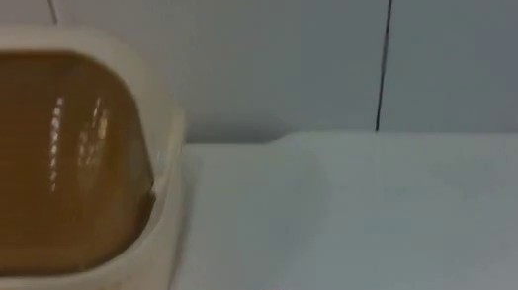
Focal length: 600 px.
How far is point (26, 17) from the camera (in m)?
0.72
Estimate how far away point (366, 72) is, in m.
0.78
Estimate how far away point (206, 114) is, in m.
0.82
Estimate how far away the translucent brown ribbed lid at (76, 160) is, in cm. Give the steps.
Physical size ≈ 18.1 cm
Opposite edges: (76, 55), (76, 271)
Size in pixels = 271 − 55 = 216 px
Depth = focal length × physical size ÷ size in pixels = 600 × 18.1 ÷ 216 = 50.3 cm
